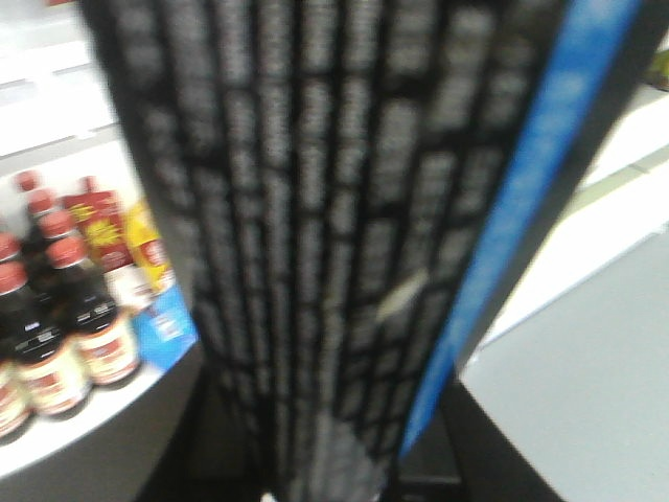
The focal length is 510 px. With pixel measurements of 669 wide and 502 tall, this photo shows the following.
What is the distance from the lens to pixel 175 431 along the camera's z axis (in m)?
0.070

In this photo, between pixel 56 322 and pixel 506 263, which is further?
pixel 56 322

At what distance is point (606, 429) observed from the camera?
1045 mm

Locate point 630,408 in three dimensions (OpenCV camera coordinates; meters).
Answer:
(0.634, 0.356, 1.067)

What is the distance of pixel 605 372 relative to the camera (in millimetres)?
1111

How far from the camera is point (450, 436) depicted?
0.078 meters

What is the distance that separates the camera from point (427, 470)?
0.250 feet

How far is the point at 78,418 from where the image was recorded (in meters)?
0.611

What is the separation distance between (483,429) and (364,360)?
2.8 centimetres

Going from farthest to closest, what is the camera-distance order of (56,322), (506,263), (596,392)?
(596,392) > (56,322) > (506,263)

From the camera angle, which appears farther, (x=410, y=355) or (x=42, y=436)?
(x=42, y=436)

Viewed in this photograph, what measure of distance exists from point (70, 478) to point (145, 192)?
34 mm

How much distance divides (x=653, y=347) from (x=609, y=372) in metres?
0.137

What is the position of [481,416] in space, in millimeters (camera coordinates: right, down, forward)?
(25, 29, 82)

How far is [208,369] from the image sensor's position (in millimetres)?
81

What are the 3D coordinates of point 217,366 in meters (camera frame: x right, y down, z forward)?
(-0.015, 0.019, 0.074)

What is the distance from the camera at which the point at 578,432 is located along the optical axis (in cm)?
104.0

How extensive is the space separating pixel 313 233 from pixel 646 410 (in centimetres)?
125.8

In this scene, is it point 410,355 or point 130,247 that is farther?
point 130,247

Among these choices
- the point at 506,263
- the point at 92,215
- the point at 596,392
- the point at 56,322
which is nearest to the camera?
the point at 506,263

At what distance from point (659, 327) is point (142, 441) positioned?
1.367m

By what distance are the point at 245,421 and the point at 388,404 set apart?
22 mm

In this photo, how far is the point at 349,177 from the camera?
0.051m
